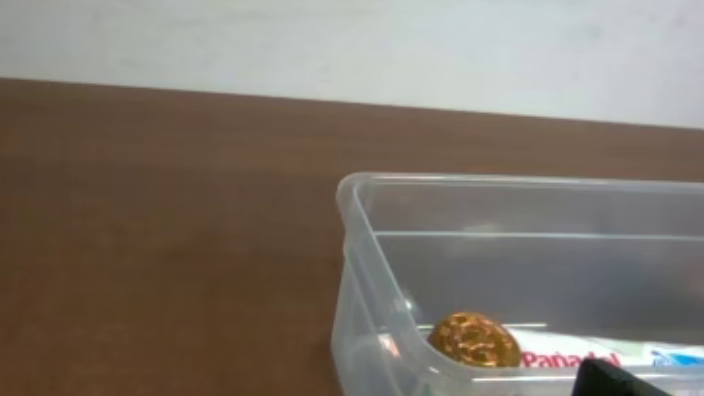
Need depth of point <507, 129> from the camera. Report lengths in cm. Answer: 66.4 centimeters.
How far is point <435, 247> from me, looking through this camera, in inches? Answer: 14.0 inches.
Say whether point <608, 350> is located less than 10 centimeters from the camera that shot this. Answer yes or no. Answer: No.
